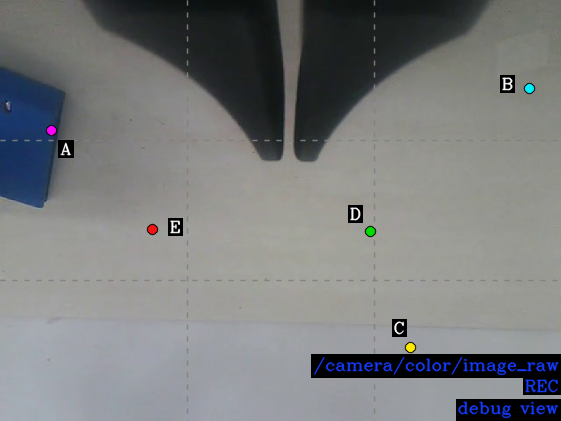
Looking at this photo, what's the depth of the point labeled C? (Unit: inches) 25.4 inches
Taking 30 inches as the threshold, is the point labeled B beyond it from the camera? No
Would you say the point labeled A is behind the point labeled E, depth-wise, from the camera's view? No
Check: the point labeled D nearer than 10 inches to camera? No
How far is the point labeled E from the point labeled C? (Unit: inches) 16.2 inches
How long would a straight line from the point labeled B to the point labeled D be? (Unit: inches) 8.0 inches
